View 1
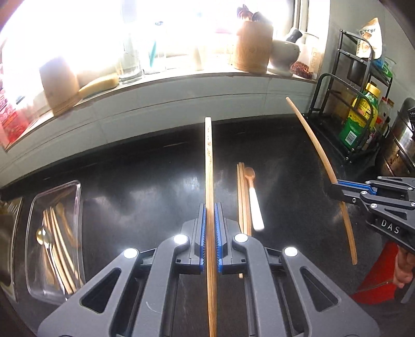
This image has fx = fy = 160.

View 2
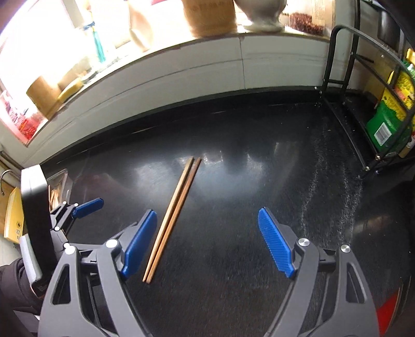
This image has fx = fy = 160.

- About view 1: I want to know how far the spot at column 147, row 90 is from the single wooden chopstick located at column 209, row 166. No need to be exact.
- about 27 centimetres
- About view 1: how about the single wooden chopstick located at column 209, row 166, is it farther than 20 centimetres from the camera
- no
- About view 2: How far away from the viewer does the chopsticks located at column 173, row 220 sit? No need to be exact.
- about 24 centimetres
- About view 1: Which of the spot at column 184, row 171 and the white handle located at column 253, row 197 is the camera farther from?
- the spot at column 184, row 171
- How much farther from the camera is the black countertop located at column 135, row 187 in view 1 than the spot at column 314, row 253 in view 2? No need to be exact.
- 26 centimetres
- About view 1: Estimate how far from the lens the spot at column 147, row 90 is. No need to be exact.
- about 30 centimetres
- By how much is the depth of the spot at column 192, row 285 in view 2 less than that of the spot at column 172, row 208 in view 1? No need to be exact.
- 10 centimetres
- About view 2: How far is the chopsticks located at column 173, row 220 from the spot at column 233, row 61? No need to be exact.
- about 31 centimetres
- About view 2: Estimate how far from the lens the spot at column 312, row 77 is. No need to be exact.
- about 26 centimetres
